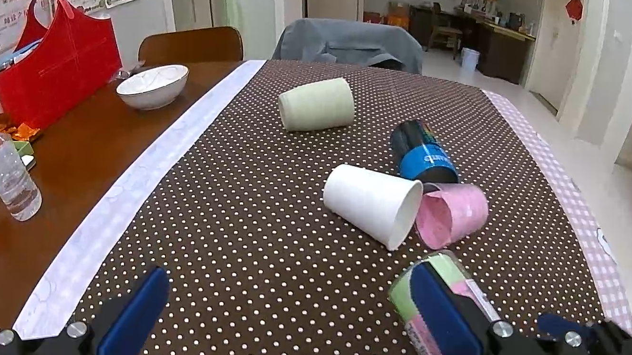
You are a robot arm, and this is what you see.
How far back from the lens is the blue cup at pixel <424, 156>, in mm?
304 mm
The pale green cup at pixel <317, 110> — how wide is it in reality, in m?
0.075 m
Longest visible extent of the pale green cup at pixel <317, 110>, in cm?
11.2 cm
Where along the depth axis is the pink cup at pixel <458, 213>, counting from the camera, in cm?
24.6 cm
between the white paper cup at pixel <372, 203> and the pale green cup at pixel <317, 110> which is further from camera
the pale green cup
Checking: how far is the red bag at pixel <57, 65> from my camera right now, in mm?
554 mm
